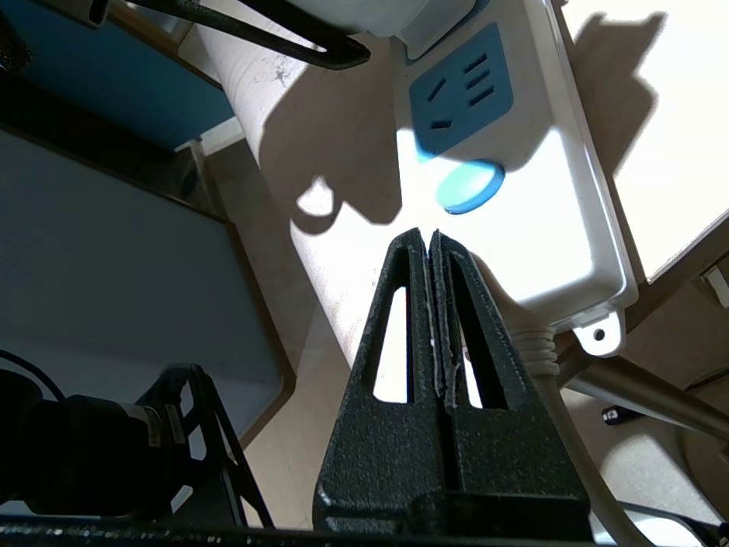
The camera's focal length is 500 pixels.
Input: width of the round blue button in mm?
Output: 17 millimeters.
Input: How far into the scene is the round blue button, counting from the camera in mm?
Output: 133 millimeters.
